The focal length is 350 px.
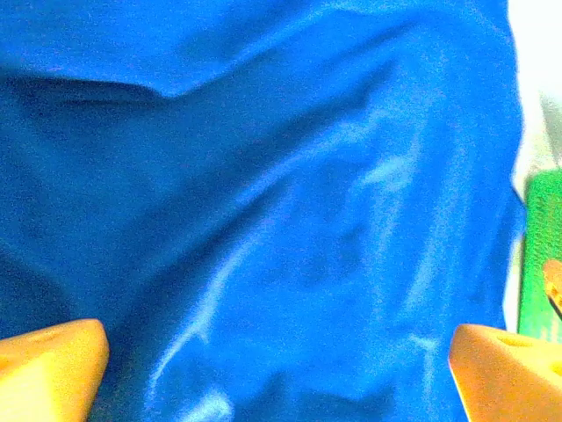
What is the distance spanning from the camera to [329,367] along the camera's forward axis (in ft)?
0.662

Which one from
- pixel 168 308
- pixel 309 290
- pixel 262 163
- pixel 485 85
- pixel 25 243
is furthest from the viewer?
pixel 485 85

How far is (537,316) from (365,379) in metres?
0.395

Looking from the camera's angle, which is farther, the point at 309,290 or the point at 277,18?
the point at 309,290

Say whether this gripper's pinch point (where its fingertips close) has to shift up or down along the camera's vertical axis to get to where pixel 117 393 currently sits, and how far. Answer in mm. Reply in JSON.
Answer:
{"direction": "down", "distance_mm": 28}

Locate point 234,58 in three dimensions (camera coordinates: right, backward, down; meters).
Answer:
(-0.017, -0.148, -0.067)

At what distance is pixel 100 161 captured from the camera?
0.115 metres

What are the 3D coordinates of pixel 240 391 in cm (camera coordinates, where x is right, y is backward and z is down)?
(-1.6, -15.6, 8.1)

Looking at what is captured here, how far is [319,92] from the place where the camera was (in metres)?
0.185

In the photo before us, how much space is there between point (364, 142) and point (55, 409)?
0.635 feet

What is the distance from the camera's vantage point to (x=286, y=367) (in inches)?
6.91

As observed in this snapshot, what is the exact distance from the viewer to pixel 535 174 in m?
0.532

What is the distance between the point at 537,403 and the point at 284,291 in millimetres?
116

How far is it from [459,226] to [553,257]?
0.795 feet

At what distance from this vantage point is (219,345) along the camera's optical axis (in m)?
0.148

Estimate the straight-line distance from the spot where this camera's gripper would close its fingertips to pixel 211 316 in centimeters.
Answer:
5.7

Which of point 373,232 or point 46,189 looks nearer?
point 46,189

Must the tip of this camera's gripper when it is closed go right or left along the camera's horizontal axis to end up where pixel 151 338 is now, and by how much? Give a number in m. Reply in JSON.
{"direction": "left", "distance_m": 0.046}

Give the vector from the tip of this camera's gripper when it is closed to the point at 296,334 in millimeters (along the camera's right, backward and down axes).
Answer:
(10, -85, 28)

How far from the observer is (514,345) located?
0.078 metres

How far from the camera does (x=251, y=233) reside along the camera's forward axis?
15.7 cm

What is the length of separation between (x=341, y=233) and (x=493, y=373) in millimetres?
127

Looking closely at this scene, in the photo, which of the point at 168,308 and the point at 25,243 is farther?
the point at 168,308

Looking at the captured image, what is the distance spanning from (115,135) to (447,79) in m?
0.281

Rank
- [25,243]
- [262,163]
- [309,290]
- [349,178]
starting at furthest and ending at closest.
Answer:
[349,178], [309,290], [262,163], [25,243]

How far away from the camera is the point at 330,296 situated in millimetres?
197

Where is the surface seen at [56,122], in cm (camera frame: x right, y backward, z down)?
(-6.8, -10.6, -2.8)
